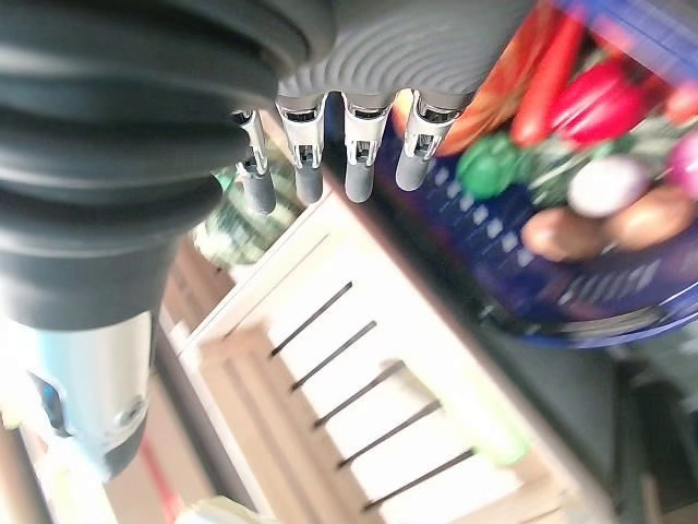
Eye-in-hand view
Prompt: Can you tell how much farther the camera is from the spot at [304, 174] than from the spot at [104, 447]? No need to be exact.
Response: ~10 cm.

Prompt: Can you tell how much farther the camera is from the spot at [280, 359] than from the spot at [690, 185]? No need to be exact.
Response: ~30 cm.

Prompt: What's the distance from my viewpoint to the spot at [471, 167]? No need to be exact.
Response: ~49 cm.

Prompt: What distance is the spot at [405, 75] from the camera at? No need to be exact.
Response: ~9 cm.

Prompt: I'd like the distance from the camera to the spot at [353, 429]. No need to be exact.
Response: ~62 cm.

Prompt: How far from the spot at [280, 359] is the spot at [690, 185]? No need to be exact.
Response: ~63 cm.

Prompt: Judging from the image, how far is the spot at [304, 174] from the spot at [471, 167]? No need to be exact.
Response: ~40 cm.

